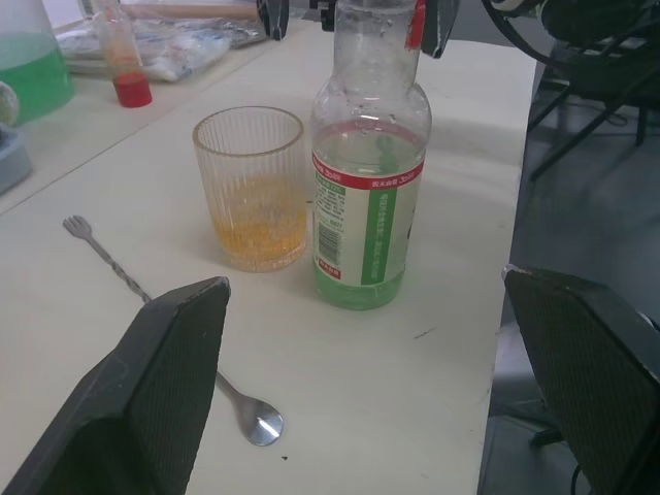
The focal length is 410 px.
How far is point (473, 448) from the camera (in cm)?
19.2
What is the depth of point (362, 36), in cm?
17.2
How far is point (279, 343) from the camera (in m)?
0.239
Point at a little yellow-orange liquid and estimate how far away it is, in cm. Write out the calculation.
Position in the image: (260, 222)
Edge pixels: (213, 224), (305, 224)
Apparent span = 305 - 213 = 92 px
Physical span ~ 6.2 cm
Depth = focal length * physical span / apparent span = 410 * 6.2 / 92 = 27.6 cm
